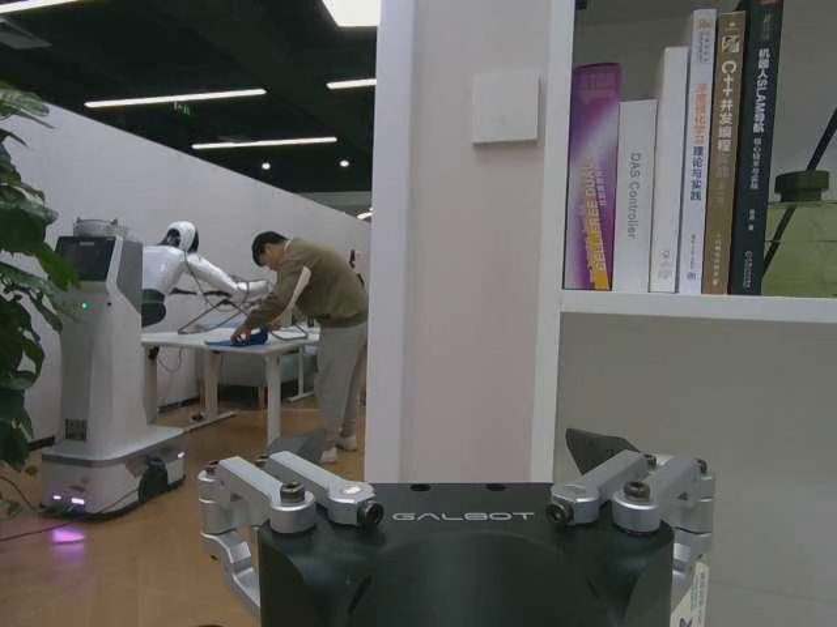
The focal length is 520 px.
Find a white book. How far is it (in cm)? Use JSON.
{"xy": [637, 116], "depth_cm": 45.2}
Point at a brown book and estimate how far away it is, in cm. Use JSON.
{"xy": [730, 22], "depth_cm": 42.2}
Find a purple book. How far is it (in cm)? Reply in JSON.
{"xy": [594, 105], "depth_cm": 46.1}
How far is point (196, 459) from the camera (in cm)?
311.7
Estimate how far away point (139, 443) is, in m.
2.441
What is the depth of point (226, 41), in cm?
496.7
